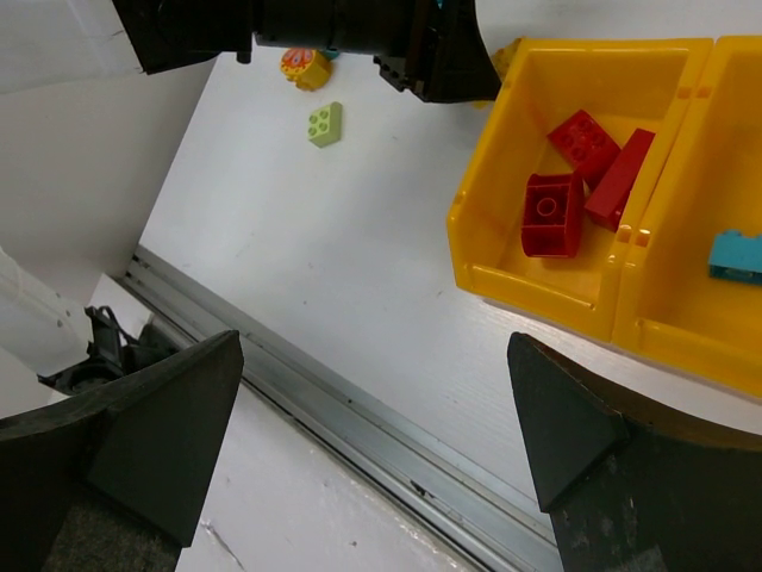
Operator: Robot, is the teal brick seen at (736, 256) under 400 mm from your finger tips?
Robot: Yes.
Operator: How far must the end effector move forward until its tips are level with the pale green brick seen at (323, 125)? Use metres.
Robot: 0.386 m.
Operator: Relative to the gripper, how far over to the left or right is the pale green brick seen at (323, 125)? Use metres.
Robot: 0.073 m to the left.
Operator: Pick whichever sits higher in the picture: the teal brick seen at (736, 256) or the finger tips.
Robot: The teal brick seen at (736, 256).
